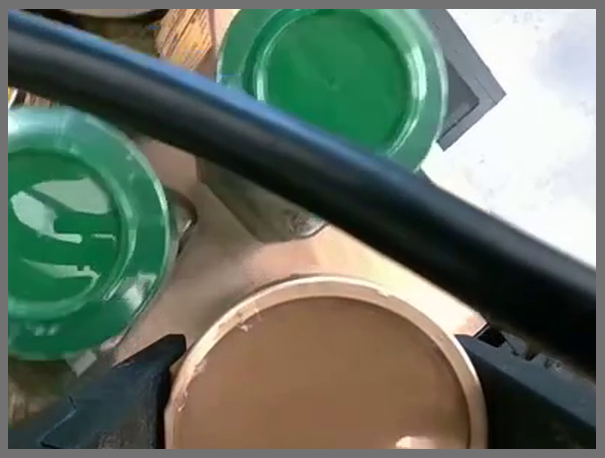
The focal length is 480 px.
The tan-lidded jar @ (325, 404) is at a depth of 9 cm.
